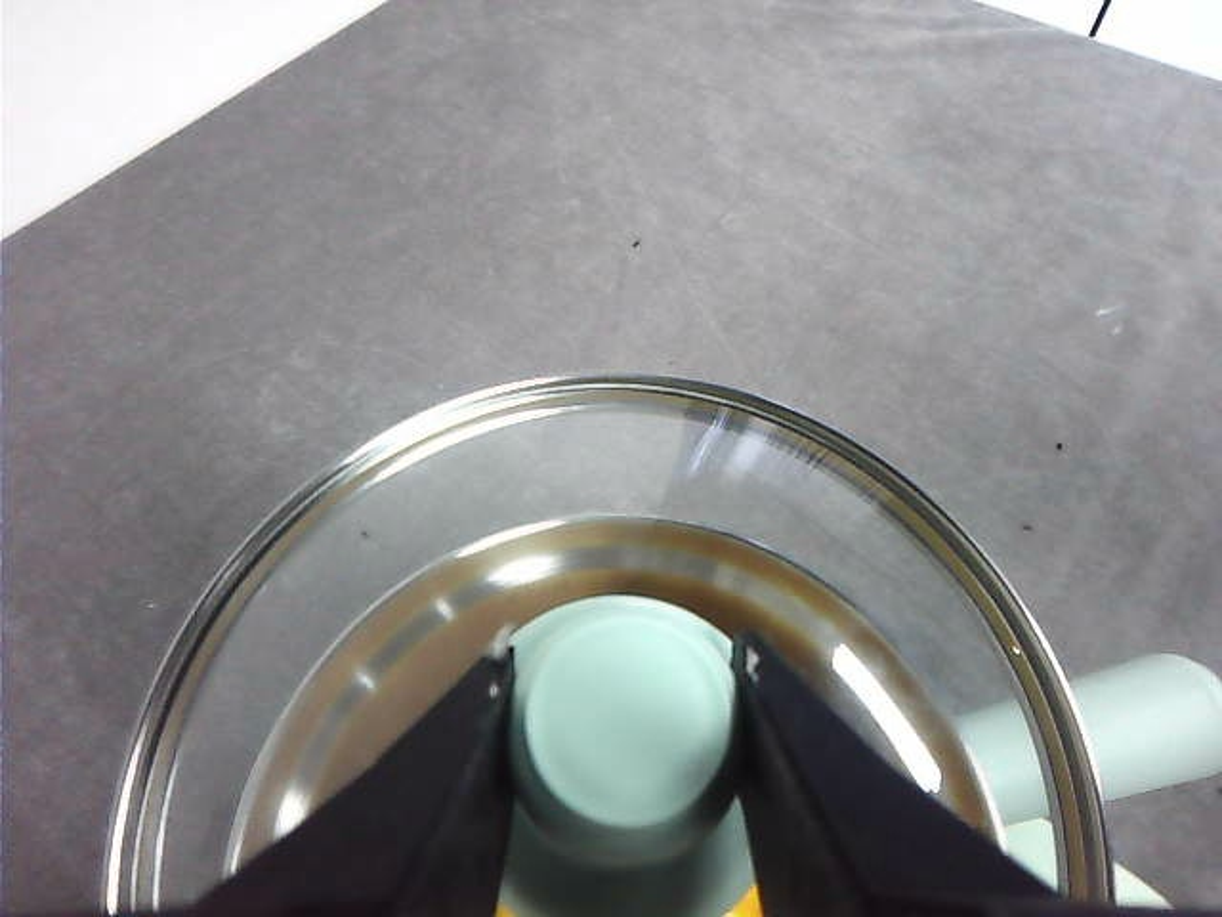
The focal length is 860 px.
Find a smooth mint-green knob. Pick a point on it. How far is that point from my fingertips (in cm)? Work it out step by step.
Where the fingertips would meet: pixel (632, 667), depth ≈ 12.3 cm
Smooth mint-green knob: pixel (621, 726), depth ≈ 10.4 cm
Forward = object depth − fingertip depth = 10.4 − 12.3 = -1.9 cm
Right of the fingertips ≈ -0.1 cm
Down from the fingertips ≈ 0.2 cm
Distance = √(forward² + right² + down²) = √((-1.9)² + (-0.1)² + 0.2²) = 1.9 cm
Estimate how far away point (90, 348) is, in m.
0.433
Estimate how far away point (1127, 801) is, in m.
0.321
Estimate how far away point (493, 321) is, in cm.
45.3
